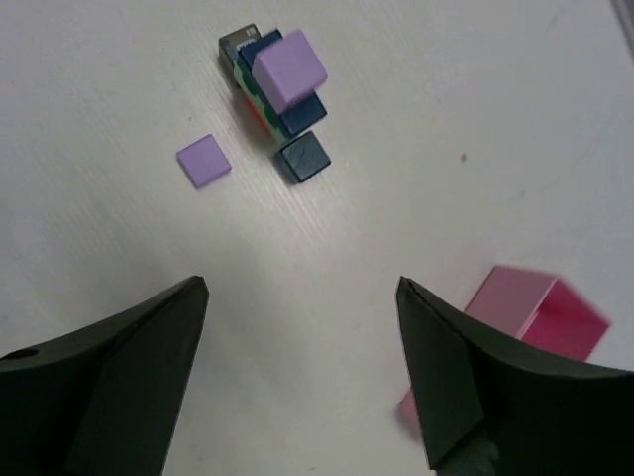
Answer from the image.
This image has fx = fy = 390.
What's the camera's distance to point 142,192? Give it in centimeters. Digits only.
29.2

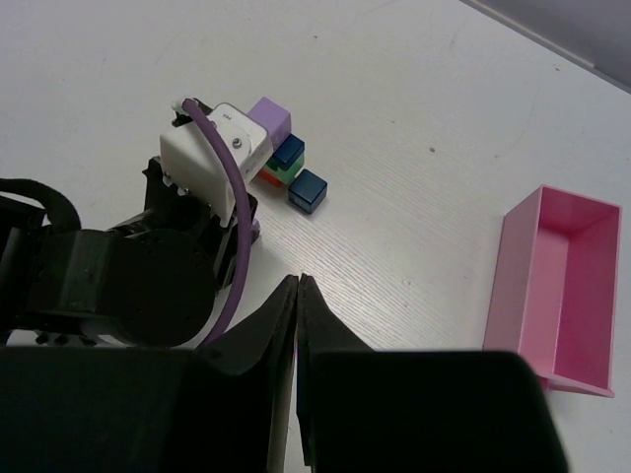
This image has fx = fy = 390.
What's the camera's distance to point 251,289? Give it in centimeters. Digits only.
38.5

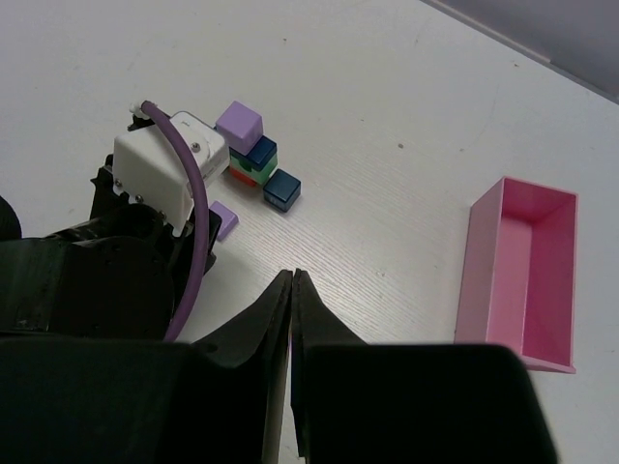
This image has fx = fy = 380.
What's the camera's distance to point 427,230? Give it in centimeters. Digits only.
41.7

